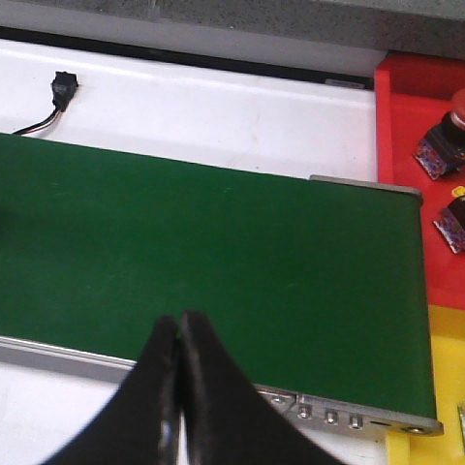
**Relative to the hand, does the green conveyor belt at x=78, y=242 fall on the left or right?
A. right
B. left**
B.

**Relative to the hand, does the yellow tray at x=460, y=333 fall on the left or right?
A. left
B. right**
B.

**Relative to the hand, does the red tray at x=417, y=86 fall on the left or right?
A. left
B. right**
B.

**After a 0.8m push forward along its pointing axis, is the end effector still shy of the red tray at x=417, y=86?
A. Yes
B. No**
B.

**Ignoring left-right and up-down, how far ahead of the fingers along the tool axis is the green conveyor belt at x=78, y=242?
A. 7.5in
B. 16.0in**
A.

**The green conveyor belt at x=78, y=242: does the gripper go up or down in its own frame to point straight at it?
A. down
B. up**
A.

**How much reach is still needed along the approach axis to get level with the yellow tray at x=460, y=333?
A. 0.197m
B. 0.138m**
A.

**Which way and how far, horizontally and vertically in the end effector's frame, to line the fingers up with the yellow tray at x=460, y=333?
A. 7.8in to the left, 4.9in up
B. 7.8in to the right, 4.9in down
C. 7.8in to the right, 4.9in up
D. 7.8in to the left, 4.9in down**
B.

